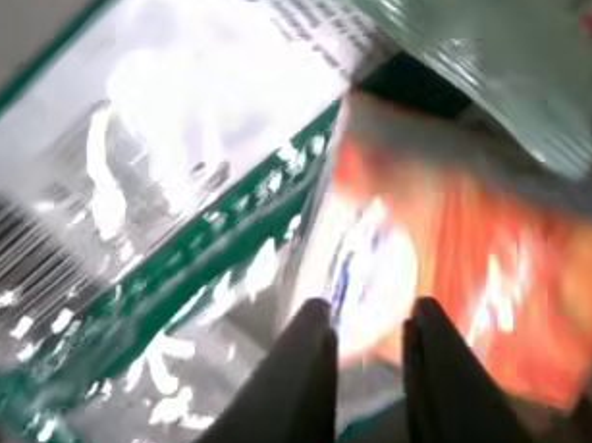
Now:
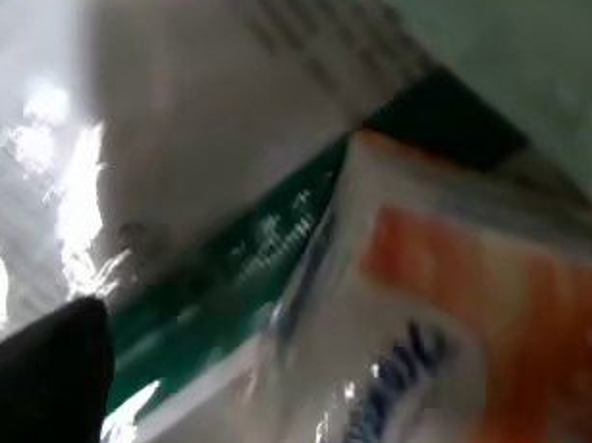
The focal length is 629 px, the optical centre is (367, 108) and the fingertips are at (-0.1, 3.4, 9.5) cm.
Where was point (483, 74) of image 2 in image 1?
[431, 58]
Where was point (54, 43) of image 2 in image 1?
[144, 44]
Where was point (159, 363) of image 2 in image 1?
[227, 257]
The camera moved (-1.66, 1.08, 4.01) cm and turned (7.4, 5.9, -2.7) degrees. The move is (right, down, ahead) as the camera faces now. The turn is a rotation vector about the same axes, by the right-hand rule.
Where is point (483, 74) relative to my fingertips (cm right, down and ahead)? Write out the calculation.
Same point in image 1: (431, 58)
Lens distortion: small
With the camera's turn undone = (431, 58) rotated by (-7.4, -5.9, 2.7) degrees = (366, 141)
Shift in x = 366 - 483 = -117 px
Pixels from centre = 366 - 367 = -1 px
Depth = (focal length * move right - pixels from centre * move ahead) / shift = (629 * (-1.66) - (-1) * 4.01) / (-117) = (-1044.14 - (-4.01)) / (-117) = -1040.13 / (-117) = 8.9 cm
Right of the camera = (x - centre x) * depth / focal length = (483 - 367) * 8.9 / 629 = 1.6 cm
Down from the camera = (y - centre y) * depth / focal length = (74 - 108) * 8.9 / 629 = -0.5 cm
Offset = (right, down, depth) - fingertips = (1.6, -0.5, 8.9) - (-0.1, 3.4, 9.5) = (1.7, -3.9, -0.6) cm
Between the fingers? no
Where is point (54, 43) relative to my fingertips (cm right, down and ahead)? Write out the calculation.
Same point in image 1: (144, 44)
Lens distortion: small
With the camera's turn undone = (144, 44) rotated by (-7.4, -5.9, 2.7) degrees = (71, 112)
Shift in y = 112 - 43 = 69 px
Pixels from centre = 112 - 108 = 4 px
Depth = (focal length * move down - pixels from centre * move ahead) / shift = (629 * 1.08 - 4 * 4.01) / 69 = (679.32 - 16.04) / 69 = 663.28 / 69 = 9.6 cm
Right of the camera = (x - centre x) * depth / focal length = (54 - 367) * 9.6 / 629 = -4.8 cm
Down from the camera = (y - centre y) * depth / focal length = (43 - 108) * 9.6 / 629 = -1.0 cm
Offset = (right, down, depth) - fingertips = (-4.8, -1.0, 9.6) - (-0.1, 3.4, 9.5) = (-4.7, -4.4, 0.1) cm
Between the fingers? no
